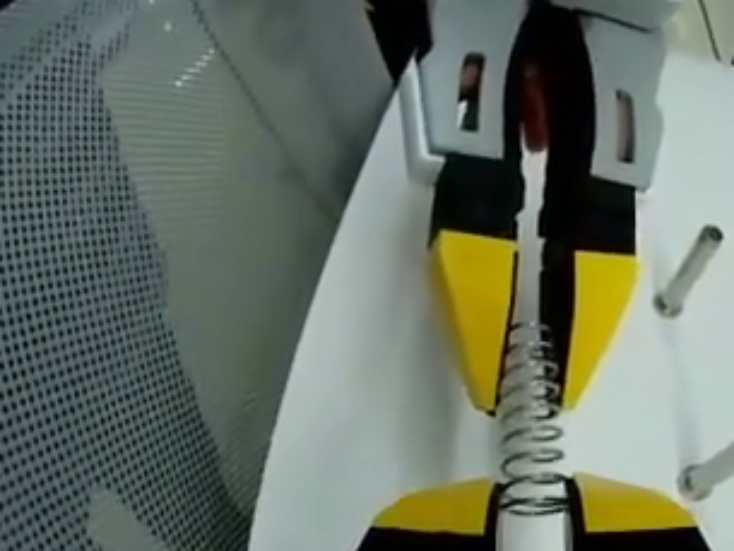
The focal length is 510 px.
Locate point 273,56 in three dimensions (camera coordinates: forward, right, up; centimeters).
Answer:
(27.7, -6.1, 12.4)

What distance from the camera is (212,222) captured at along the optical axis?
24.5 centimetres

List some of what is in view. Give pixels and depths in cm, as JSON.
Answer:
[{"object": "spring", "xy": [537, 410], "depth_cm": 12.5}]

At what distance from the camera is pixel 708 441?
184 mm

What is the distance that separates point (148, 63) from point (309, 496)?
200 mm

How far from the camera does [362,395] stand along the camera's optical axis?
218 mm

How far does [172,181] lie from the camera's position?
0.23 metres

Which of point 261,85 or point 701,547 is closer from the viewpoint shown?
point 701,547

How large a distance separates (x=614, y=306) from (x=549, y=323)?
0.064 ft

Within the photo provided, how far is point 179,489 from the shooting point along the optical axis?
195mm

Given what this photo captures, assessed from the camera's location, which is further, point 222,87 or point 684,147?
point 684,147

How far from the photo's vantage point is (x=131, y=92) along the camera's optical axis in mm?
206

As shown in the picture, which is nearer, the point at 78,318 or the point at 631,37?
the point at 631,37

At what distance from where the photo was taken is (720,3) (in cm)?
236.7

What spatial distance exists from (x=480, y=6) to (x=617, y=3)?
4.3 centimetres

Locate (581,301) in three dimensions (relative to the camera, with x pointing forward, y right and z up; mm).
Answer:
(131, 58, -8)

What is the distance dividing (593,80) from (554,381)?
0.304 ft

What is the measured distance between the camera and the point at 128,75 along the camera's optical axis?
204 mm
